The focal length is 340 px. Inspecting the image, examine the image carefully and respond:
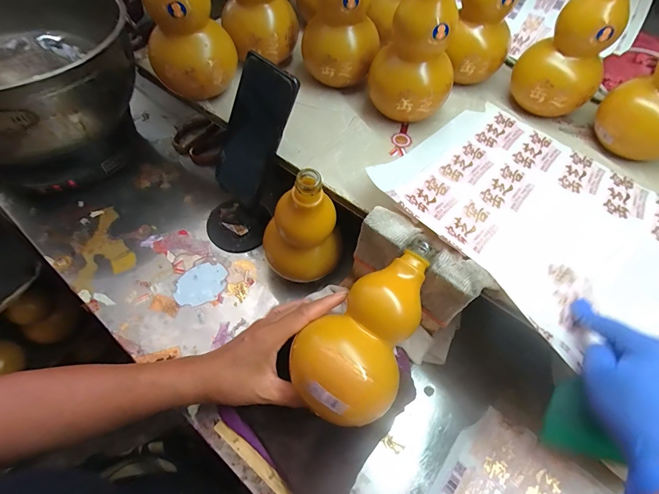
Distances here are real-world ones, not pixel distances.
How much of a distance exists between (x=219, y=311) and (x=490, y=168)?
379mm

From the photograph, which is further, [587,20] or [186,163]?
[186,163]

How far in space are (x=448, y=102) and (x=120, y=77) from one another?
0.438 m

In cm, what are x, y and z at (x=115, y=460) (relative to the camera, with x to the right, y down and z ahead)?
(-25.3, 25.3, 40.6)

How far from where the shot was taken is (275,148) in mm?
406

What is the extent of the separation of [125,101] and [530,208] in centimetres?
55.4

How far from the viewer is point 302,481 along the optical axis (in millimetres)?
309

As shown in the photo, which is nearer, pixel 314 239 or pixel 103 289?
pixel 314 239

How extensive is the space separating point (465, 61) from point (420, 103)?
11.3cm

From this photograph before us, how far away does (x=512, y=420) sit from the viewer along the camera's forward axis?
398 mm

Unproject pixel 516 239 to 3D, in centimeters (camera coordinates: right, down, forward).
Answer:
(19.9, -0.8, 36.6)

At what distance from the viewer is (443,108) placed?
46.2 centimetres

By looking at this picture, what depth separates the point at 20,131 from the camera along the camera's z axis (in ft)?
1.267

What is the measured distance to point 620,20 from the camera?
1.236 feet

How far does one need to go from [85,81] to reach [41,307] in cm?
44.1

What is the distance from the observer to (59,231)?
1.580 ft

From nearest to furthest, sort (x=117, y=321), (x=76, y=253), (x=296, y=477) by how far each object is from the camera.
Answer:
(x=296, y=477) → (x=117, y=321) → (x=76, y=253)

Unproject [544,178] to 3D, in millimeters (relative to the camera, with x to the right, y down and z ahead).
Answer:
(257, -83, 411)

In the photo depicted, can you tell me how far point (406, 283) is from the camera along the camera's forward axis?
0.317m

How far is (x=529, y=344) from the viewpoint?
432mm

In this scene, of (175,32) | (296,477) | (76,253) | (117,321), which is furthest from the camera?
(76,253)

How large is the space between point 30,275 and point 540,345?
2.545 ft

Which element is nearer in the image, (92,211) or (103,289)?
(103,289)
